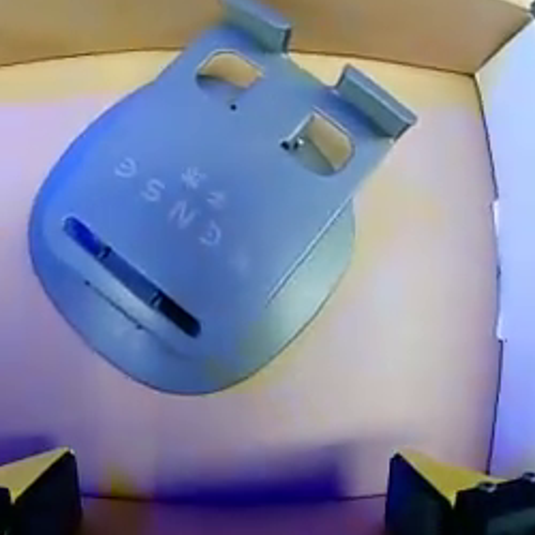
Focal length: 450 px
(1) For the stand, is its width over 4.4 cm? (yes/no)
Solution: Yes
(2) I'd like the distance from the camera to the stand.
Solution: Roughly 9.4 cm
